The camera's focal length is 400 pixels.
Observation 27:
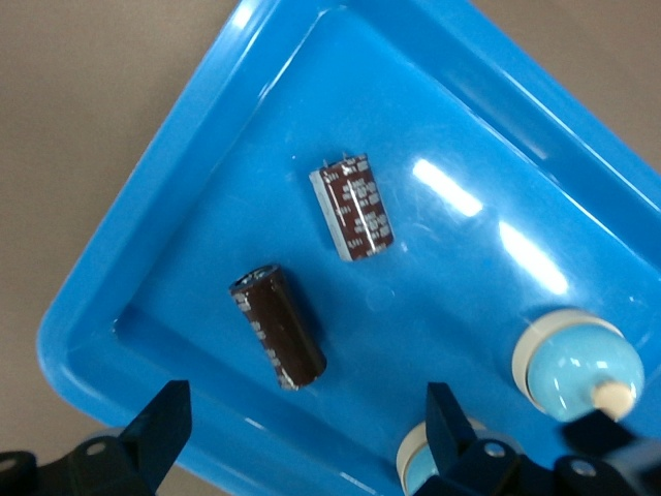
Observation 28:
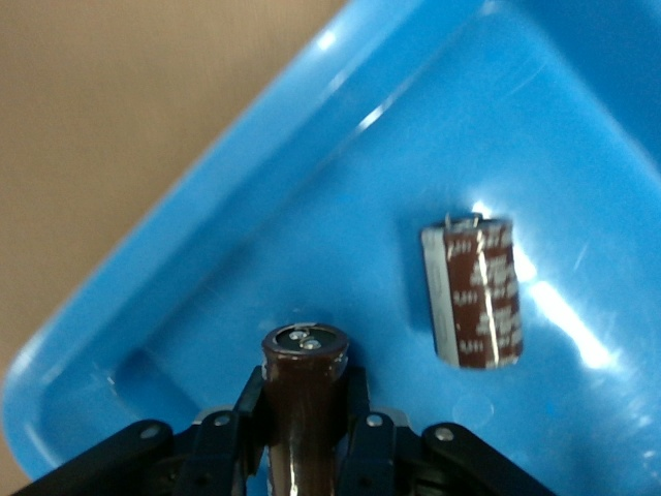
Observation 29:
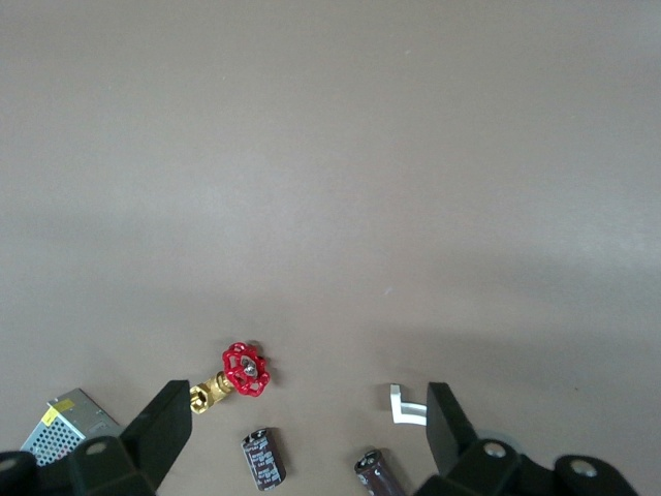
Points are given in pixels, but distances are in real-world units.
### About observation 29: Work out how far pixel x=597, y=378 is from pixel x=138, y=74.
51.8 centimeters

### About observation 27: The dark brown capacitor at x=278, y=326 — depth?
19.6 centimeters

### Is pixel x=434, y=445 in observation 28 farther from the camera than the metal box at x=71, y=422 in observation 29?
No

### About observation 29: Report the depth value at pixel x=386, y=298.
37.2 centimeters

